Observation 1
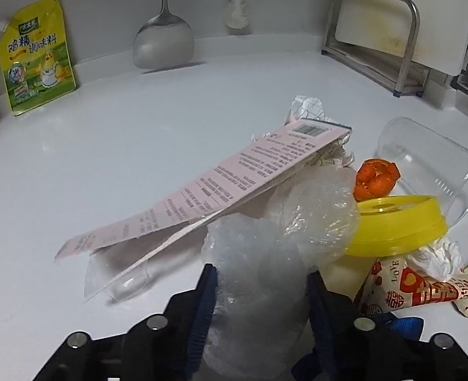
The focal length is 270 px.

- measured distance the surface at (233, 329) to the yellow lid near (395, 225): 0.088 m
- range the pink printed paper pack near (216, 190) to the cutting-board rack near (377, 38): 0.418 m
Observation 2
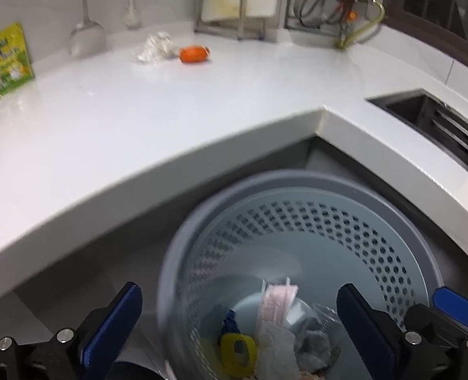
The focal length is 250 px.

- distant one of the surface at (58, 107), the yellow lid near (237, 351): the yellow lid near (237, 351)
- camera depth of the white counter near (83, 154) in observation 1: 0.246 m
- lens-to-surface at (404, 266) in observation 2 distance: 0.215 m
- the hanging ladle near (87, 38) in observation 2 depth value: 0.422 m
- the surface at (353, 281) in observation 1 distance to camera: 0.118 m
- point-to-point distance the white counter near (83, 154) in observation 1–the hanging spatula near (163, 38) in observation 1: 0.213 m
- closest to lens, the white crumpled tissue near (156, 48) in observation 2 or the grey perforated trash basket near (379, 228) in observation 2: the grey perforated trash basket
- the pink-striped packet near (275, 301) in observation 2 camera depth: 0.349 m
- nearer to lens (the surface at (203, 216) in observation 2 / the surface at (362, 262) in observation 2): the surface at (203, 216) in observation 2
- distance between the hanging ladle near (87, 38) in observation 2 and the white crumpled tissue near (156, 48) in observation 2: 0.269 m
